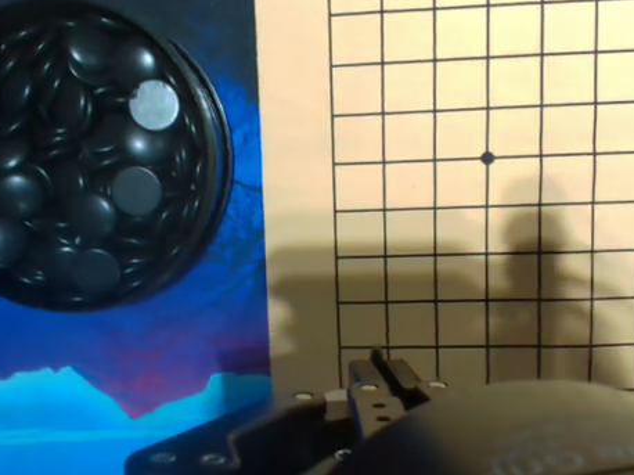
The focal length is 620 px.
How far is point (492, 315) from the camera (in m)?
0.302
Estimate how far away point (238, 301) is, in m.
0.312
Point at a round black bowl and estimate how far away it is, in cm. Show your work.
Location: (69, 153)
Opposite edges: (12, 299), (125, 16)
Size in the image = √((125 − 12)² + (299 − 16)²) = 305 px
True size ≈ 13.0 cm
Distance = focal length × true size ÷ size in the image = 620 × 13.0 ÷ 305 = 26.4 cm
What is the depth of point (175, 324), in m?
0.317
